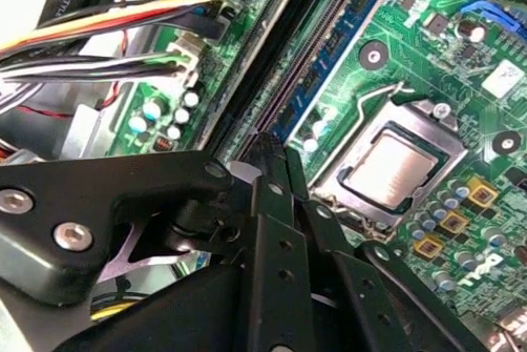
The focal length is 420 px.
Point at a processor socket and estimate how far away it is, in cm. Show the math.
Location: (386, 167)
Opposite edges: (347, 209), (432, 119)
Apparent size = √((432 - 347)² + (209 - 119)²) = 124 px
Actual size ≈ 5.6 cm
Distance = focal length × actual size / apparent size = 420 × 5.6 / 124 = 19.0 cm
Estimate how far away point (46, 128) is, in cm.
21.1
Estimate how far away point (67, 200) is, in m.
0.081
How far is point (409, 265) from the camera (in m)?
0.226
